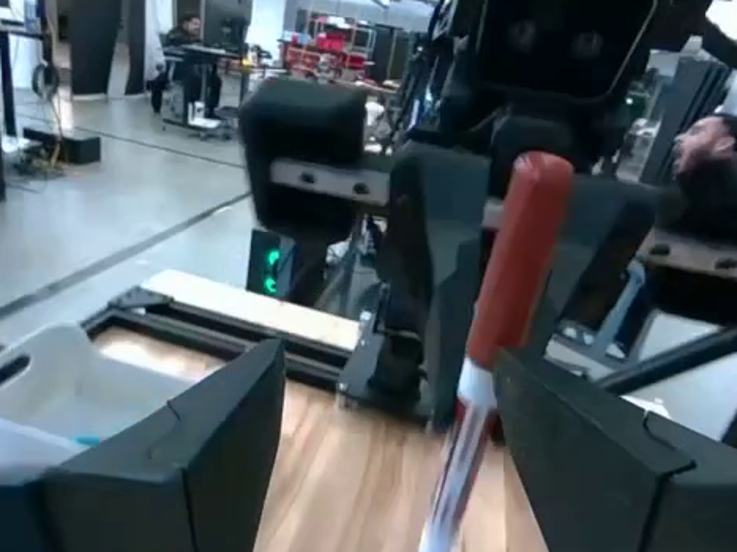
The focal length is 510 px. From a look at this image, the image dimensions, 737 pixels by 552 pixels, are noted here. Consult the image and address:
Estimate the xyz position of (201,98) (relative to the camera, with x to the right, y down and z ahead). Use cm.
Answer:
(-151.7, -160.7, 459.6)

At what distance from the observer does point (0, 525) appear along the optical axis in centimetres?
3.4

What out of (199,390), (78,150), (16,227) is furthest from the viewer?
(78,150)

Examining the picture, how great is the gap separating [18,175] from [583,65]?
13.093 feet

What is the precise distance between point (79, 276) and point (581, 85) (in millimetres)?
2485

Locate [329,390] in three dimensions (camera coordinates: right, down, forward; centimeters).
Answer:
(-4.8, 13.7, 61.1)

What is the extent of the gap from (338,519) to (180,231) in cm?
275.7

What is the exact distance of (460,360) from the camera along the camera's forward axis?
0.137 metres

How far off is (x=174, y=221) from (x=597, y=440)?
322.6 cm

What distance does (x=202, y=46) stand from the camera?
4.461 metres

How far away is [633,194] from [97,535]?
156 mm

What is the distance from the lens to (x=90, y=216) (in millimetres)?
2907

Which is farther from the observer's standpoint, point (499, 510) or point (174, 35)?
point (174, 35)

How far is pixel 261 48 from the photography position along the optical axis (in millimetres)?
4382

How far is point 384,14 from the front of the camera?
4145mm

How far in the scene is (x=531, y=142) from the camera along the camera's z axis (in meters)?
0.169

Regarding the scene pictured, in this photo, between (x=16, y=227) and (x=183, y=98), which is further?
(x=183, y=98)

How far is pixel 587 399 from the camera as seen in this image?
0.264 feet

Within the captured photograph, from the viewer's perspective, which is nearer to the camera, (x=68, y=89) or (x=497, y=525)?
(x=497, y=525)

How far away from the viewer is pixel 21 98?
3.741 meters

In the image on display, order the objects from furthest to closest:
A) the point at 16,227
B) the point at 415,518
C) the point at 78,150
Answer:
the point at 78,150
the point at 16,227
the point at 415,518

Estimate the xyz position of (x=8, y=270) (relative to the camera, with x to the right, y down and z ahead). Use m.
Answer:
(-1.589, -0.024, 2.200)

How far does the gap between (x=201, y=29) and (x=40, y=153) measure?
5.898 feet
